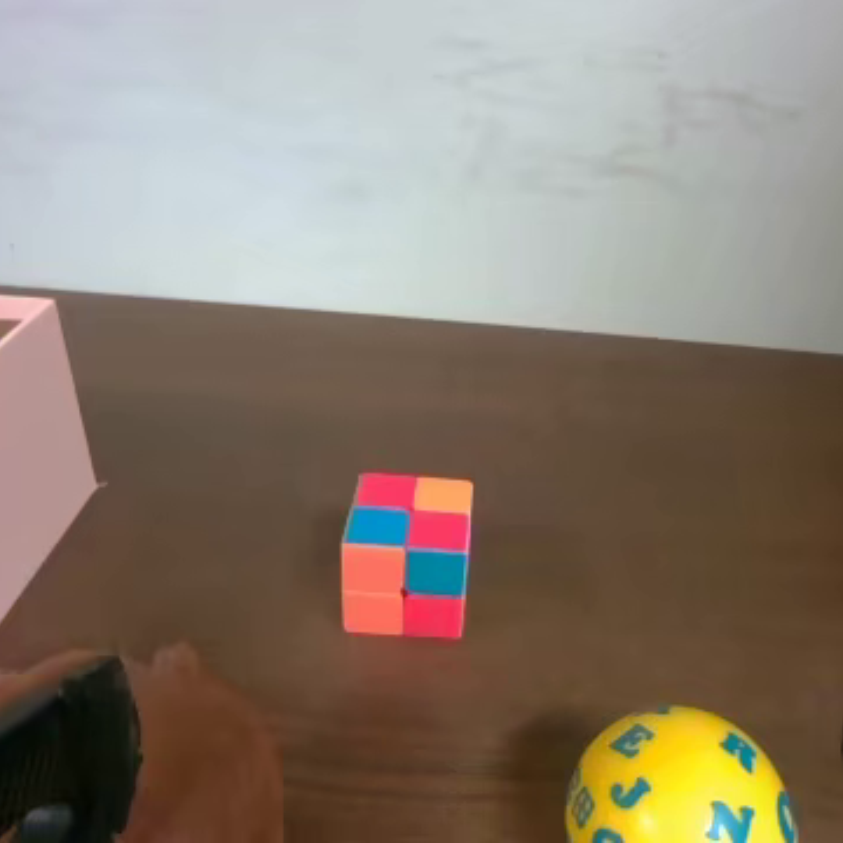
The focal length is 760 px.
1. Seen from the camera, to align the gripper with the yellow letter ball, should I move the gripper right or left?
(A) left
(B) right
(B) right
2. In a 180-degree rotated copy of this photo, is the gripper to the right of the yellow letter ball?
(A) no
(B) yes
(B) yes
3. By the rule that equal-sized things look smaller with distance, which of two equal-sized objects at these positions would seem smallest, the colour cube at <406, 542> or the yellow letter ball?
(A) the colour cube
(B) the yellow letter ball
(A) the colour cube
